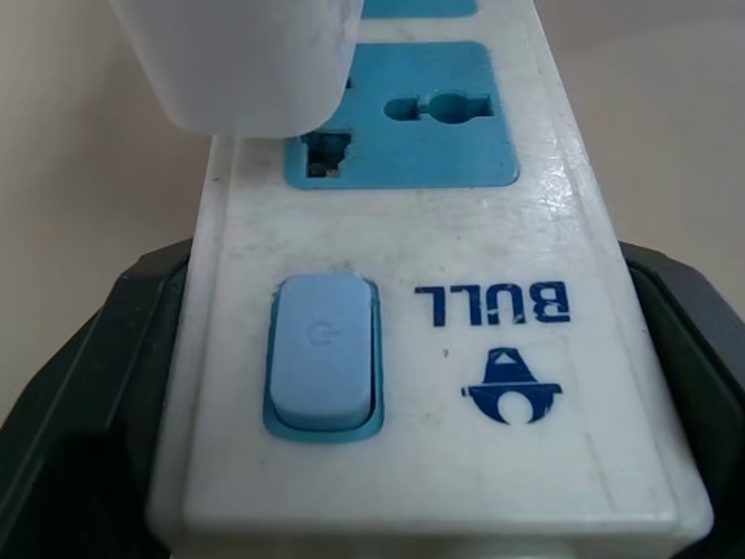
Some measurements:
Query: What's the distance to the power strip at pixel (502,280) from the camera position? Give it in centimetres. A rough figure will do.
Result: 7 centimetres.
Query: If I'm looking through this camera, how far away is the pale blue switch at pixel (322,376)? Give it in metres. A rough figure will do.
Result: 0.06 metres or so.
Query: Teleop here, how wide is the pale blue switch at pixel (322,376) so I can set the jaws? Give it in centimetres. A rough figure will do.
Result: 1 centimetre or so.
